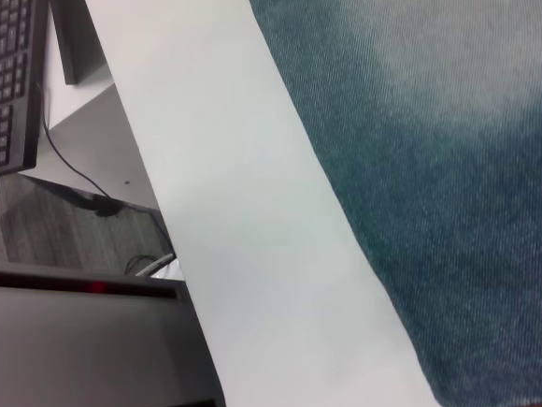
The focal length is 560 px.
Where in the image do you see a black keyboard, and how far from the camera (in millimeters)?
(6, 72), 757 millimeters

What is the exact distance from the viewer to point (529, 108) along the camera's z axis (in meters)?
0.21

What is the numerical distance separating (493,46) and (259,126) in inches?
4.33

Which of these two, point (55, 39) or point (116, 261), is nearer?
point (55, 39)

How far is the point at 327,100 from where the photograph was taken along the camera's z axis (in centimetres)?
25.2

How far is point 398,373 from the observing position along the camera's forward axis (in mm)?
220

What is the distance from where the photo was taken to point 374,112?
24.0 cm

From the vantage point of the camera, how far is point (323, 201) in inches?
9.83

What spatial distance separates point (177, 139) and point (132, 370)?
0.36 meters

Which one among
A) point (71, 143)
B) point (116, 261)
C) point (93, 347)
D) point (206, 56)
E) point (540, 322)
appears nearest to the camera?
point (540, 322)

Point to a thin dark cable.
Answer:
[81,174]

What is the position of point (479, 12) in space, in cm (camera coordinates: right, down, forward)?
(8.2, -7.5, 22.4)

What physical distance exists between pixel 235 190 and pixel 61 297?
0.36 metres

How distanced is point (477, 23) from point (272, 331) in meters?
0.15

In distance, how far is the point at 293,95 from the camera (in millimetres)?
261

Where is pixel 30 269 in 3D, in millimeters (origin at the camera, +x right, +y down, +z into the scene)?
(-236, 65, 562)

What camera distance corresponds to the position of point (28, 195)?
1684mm

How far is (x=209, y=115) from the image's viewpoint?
0.964ft

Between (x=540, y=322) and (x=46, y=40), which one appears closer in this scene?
(x=540, y=322)
